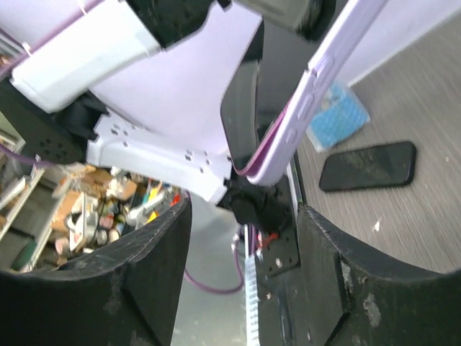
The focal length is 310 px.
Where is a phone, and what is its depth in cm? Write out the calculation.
Location: (377, 166)
Opposite edges: (322, 170), (414, 162)
Size in pixels = sqrt((414 - 322)**2 + (170 - 162)**2) = 92 px
Real size ~ 15.1 cm
Depth = focal length * real size / size in pixels = 310 * 15.1 / 92 = 50.9 cm
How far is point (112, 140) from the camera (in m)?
0.406
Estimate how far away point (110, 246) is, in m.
0.091
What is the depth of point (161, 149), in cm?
43.5
